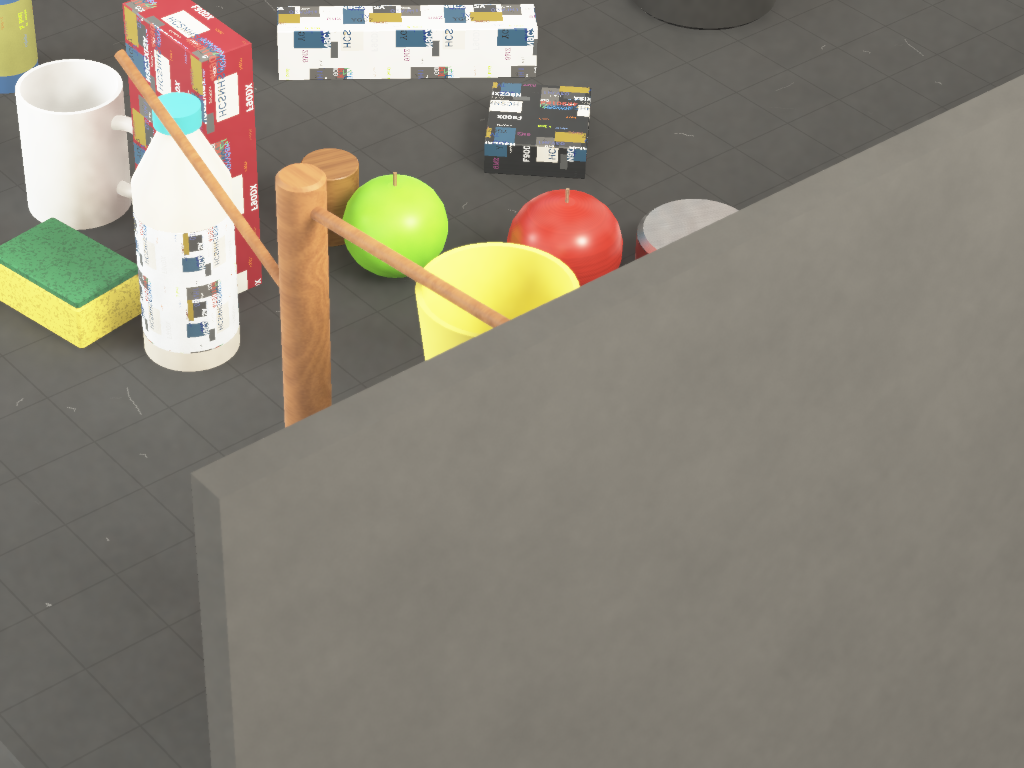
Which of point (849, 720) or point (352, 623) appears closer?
point (352, 623)

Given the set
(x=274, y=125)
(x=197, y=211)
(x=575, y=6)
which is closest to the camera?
(x=197, y=211)

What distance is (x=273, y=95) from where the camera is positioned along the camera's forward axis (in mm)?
1858

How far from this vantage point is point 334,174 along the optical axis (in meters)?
1.674

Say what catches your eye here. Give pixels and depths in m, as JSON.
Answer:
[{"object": "bottle", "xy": [184, 248], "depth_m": 1.528}, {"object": "sponge", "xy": [68, 282], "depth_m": 1.595}]

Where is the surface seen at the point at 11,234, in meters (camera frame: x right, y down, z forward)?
(-0.349, -0.104, 1.705)

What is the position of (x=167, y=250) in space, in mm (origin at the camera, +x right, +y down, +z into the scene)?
(-216, -84, 1530)

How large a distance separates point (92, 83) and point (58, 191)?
8.4 cm

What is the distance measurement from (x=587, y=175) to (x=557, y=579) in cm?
69.2

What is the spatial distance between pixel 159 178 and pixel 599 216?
0.300m

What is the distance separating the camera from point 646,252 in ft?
5.433

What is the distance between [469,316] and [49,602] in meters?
0.359

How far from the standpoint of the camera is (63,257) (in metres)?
1.617

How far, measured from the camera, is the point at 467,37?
6.112 ft

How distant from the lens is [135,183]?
59.96 inches

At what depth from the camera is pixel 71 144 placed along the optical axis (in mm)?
1668

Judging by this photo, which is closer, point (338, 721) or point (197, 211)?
point (338, 721)

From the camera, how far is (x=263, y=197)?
68.88 inches
